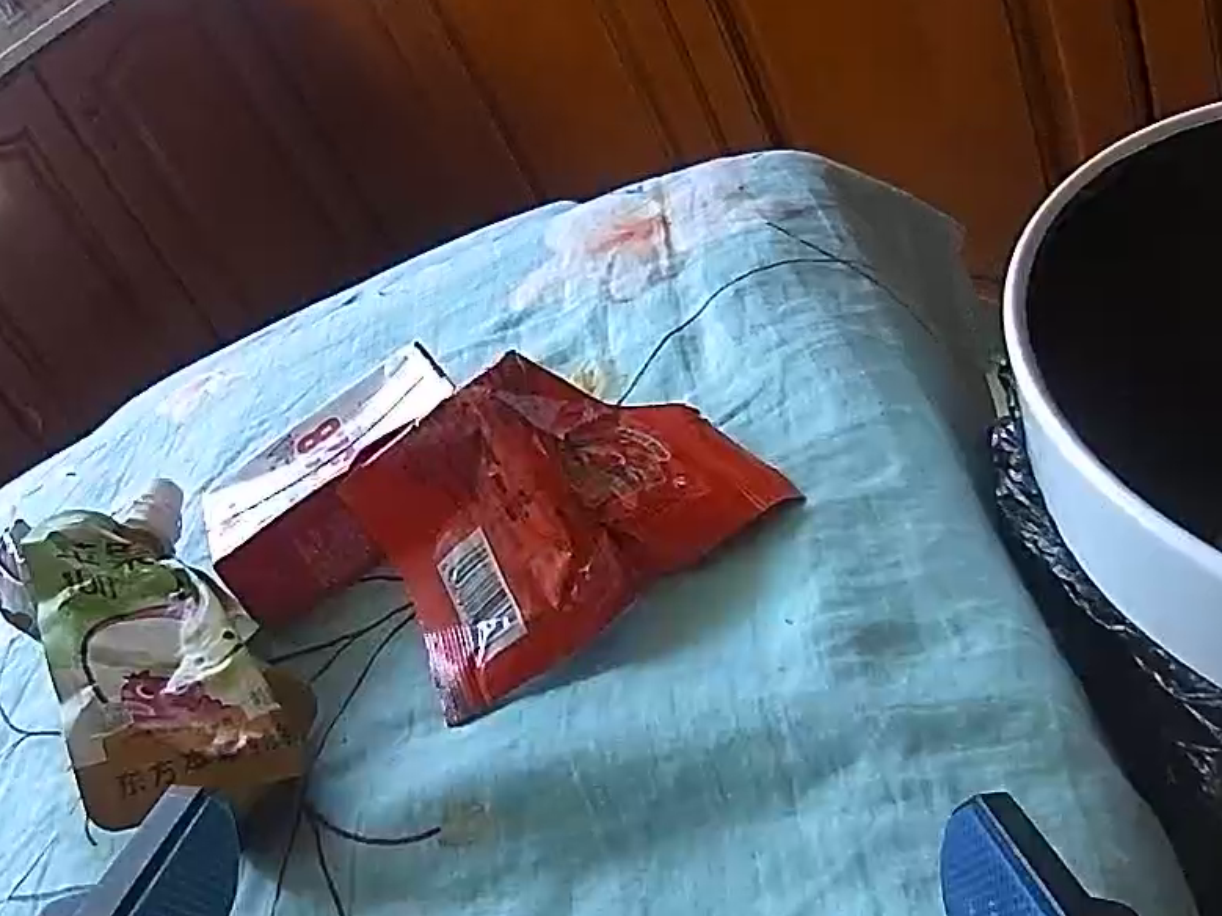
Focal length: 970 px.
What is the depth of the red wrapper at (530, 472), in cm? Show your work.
Actual size ≈ 6.0 cm
Opposite edges: (468, 383), (623, 606)
Size in the image = sqrt((623 - 468)^2 + (606 - 383)^2) = 272 px
Distance = focal length * actual size / size in the image = 970 * 6.0 / 272 = 21.4 cm
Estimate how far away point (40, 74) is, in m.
1.195
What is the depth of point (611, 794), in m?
0.174
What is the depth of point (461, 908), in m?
0.171
